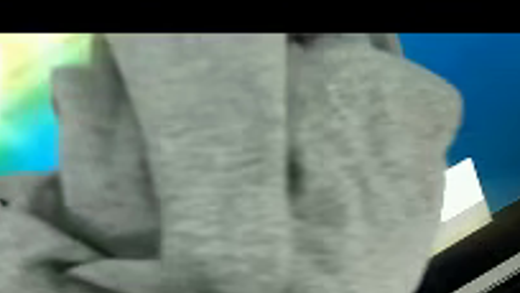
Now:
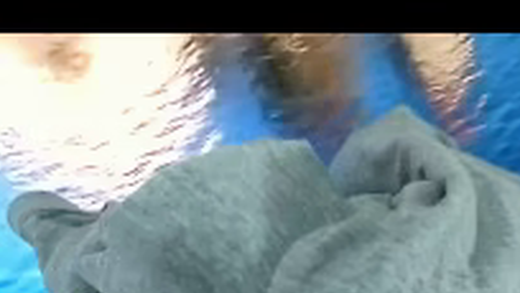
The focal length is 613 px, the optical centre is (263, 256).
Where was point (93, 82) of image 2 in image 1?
out of view
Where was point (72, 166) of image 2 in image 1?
out of view
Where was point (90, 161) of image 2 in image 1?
out of view
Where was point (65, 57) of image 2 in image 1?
out of view
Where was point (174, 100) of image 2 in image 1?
out of view
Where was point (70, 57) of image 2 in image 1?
out of view
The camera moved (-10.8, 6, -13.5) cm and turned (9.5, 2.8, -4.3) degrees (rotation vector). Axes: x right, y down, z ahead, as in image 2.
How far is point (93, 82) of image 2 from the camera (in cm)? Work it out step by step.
Match in image 1: out of view, so can't triangulate
Estimated depth: about 37.3 cm
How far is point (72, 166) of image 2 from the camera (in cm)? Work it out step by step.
Match in image 1: out of view, so can't triangulate
Estimated depth: about 36.6 cm
